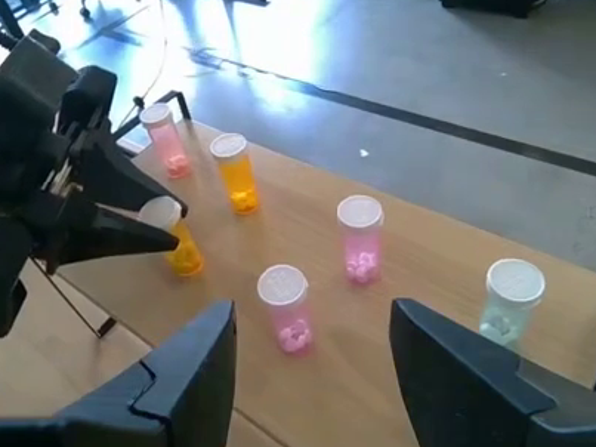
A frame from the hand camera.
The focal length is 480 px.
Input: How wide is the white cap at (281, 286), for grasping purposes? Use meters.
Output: 0.03 m
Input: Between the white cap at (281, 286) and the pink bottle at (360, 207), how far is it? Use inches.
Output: 3 in
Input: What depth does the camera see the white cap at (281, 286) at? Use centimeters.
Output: 26 cm
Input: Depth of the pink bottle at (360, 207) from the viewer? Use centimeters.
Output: 29 cm
